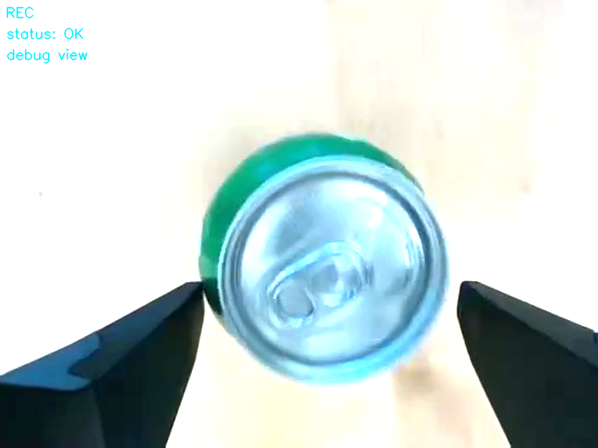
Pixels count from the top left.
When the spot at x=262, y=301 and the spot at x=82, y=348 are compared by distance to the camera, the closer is the spot at x=82, y=348.
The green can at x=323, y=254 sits 3.9 inches from the camera.
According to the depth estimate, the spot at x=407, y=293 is 4.1 inches from the camera.
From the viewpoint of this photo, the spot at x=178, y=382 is 3.5 inches away.
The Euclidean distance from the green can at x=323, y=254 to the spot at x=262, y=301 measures 0.8 inches.
